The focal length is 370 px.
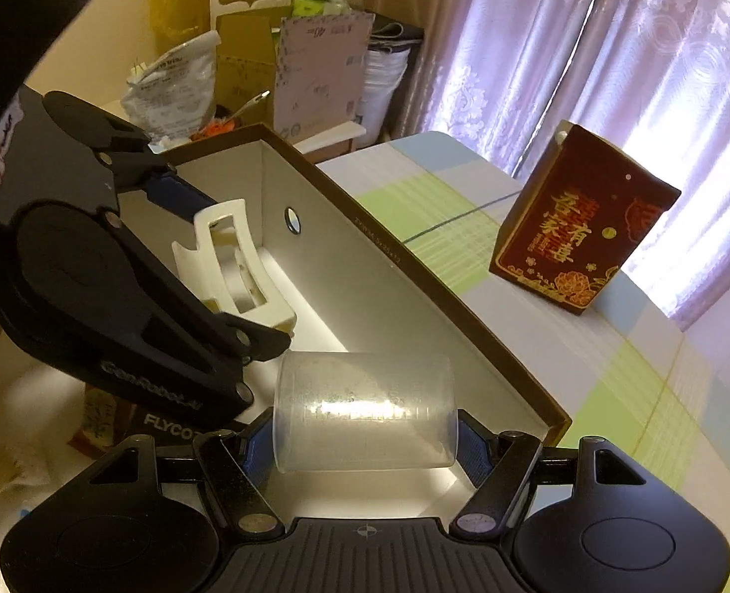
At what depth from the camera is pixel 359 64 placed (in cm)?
94.5

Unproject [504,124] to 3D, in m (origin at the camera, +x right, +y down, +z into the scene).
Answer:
(0.449, -0.566, 1.058)

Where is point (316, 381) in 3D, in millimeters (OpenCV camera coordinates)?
(-16, 27, 117)

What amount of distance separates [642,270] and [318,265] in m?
1.17

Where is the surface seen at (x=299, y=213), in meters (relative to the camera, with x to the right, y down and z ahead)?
(-0.039, -0.051, 0.220)

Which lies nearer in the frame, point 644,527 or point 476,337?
point 644,527

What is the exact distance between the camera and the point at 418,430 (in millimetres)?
109

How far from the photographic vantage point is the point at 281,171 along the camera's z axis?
22.0cm

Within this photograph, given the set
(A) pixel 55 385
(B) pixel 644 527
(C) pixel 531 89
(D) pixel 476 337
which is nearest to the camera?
(B) pixel 644 527

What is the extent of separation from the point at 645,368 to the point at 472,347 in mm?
262

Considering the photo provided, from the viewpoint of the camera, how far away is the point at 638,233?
0.731 feet

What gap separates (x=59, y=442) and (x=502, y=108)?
4.198 ft

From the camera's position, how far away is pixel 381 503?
0.17 meters

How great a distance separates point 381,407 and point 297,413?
2.6 cm

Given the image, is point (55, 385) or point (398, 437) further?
point (55, 385)

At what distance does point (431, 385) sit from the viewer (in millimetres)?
117

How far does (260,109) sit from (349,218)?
848 mm

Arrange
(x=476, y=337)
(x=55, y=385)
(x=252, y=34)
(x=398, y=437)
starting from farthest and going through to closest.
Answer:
(x=252, y=34) > (x=55, y=385) > (x=476, y=337) > (x=398, y=437)

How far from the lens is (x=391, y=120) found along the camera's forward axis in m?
1.25

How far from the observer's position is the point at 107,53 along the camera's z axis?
2.661 ft

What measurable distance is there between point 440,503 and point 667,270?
3.778 ft

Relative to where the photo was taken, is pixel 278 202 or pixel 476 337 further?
pixel 278 202

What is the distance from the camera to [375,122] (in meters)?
1.19
